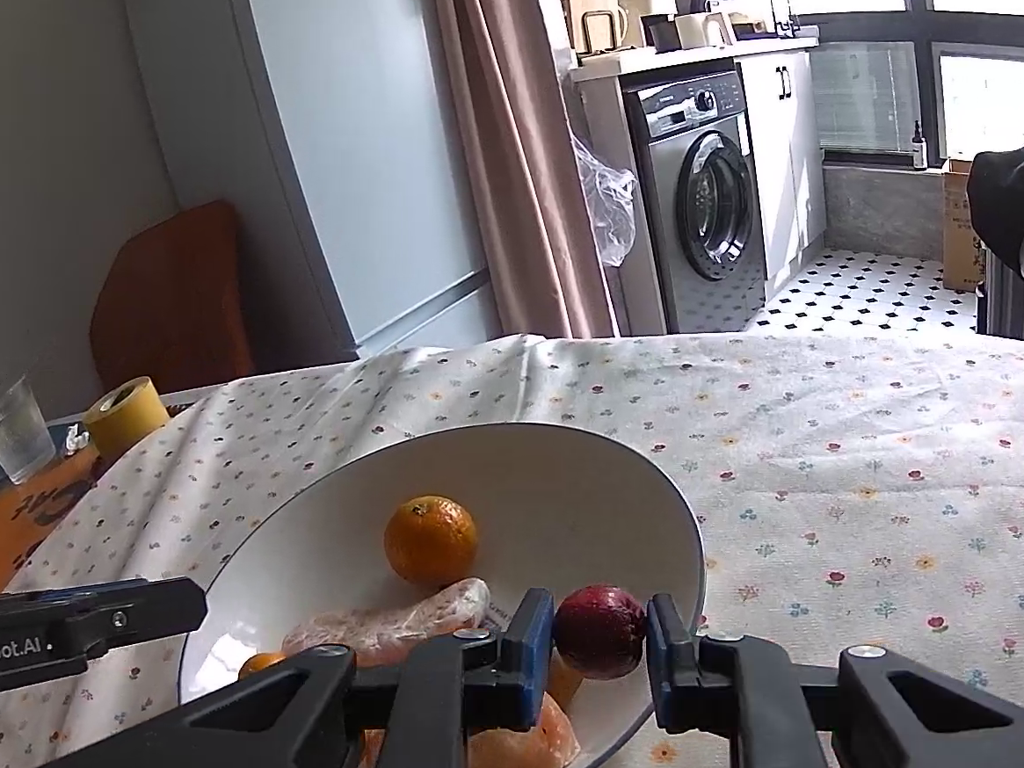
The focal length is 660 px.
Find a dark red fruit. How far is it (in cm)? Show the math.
Pixel: (597, 628)
Opposite edges: (595, 678), (601, 585)
Size in the image = sqrt((601 - 595)^2 + (678 - 585)^2) = 93 px
Real size: about 1.9 cm
Distance from the camera = focal length * real size / size in the image = 660 * 1.9 / 93 = 13.5 cm
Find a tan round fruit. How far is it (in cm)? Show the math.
Pixel: (432, 533)
Opposite edges: (430, 496), (430, 585)
Size in the image = 585 - 496 = 89 px
Real size: about 3.6 cm
Distance from the camera = focal length * real size / size in the image = 660 * 3.6 / 89 = 26.7 cm
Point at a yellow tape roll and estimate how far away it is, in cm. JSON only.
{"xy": [128, 414], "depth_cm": 45.3}
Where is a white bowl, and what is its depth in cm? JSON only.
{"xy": [568, 509], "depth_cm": 27.0}
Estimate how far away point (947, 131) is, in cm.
208.4
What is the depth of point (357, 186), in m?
0.922
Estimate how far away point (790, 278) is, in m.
2.278
